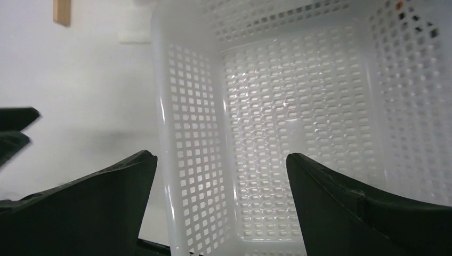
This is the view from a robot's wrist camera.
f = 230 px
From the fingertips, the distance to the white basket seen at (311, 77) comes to eight inches.
